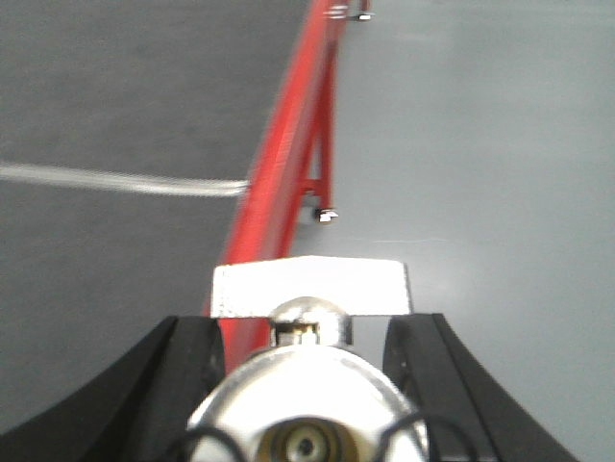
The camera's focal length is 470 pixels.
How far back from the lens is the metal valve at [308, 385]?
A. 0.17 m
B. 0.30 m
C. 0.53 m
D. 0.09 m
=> D
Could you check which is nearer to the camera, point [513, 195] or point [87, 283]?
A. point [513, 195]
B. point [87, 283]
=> B
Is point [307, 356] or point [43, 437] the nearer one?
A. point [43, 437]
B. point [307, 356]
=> A
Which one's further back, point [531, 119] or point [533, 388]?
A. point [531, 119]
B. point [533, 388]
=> A
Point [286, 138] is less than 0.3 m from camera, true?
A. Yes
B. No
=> B
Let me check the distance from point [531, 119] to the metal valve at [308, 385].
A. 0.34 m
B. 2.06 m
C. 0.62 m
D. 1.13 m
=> B
